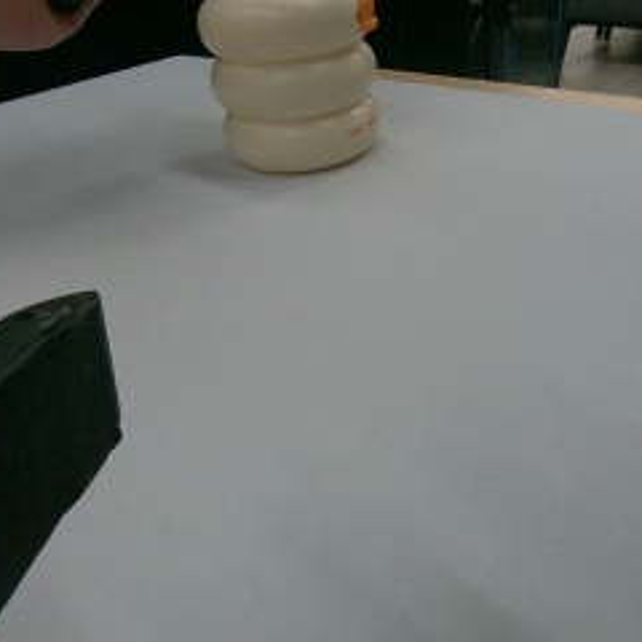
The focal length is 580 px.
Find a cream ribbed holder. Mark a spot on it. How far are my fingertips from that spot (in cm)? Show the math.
Where the fingertips would meet: at (406, 354), depth: about 11.2 cm
Cream ribbed holder: at (295, 62), depth: about 32.5 cm
Ahead = object depth - fingertip depth = 32.5 - 11.2 = 21.3 cm
Right of the fingertips: about -4.5 cm
Down from the fingertips: about -15.1 cm
Total distance = sqrt(ahead^2 + right^2 + down^2) = sqrt(21.3^2 + (-4.5)^2 + (-15.1)^2) = 26.5 cm
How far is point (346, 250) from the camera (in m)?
0.279
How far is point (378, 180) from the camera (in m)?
0.344
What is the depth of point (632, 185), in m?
0.307
